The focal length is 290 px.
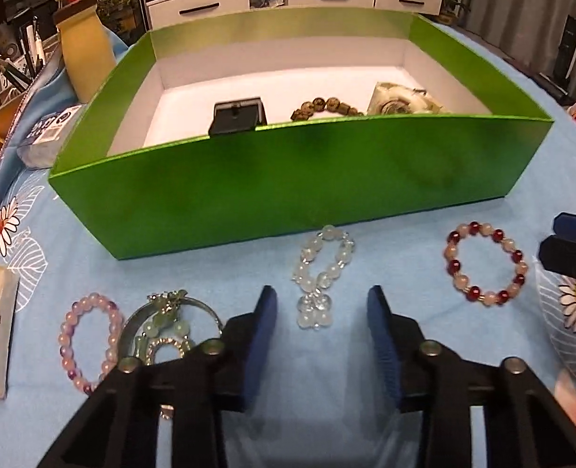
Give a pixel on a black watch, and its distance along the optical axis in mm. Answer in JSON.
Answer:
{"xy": [236, 116], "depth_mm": 105}

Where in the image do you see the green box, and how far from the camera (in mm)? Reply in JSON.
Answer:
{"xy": [283, 175], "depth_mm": 121}

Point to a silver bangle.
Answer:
[165, 326]

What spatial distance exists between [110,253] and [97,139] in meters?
0.068

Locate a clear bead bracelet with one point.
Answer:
[323,269]

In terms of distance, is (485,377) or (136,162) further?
(136,162)

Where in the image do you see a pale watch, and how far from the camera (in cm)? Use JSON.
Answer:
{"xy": [396, 102], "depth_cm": 17.3}

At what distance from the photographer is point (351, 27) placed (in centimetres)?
23.2

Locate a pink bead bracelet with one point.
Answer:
(70, 335)

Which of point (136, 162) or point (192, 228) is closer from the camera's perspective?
point (136, 162)

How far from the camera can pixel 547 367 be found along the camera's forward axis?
0.101 metres

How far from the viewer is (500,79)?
5.58 inches

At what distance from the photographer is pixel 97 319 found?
13.5cm

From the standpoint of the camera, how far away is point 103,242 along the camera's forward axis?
0.140 metres

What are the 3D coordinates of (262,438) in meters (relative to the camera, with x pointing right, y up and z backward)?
(-0.014, -0.090, -0.104)

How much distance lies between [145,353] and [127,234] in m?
0.061

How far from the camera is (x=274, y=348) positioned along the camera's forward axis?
5.03 inches

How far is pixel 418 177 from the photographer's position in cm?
13.7

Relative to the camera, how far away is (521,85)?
28.8 cm

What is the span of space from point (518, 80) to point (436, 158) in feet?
1.266

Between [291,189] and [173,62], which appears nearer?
[291,189]

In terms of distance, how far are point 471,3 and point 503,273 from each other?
9.592 ft

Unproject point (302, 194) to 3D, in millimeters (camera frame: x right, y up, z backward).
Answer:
(6, 18, -133)
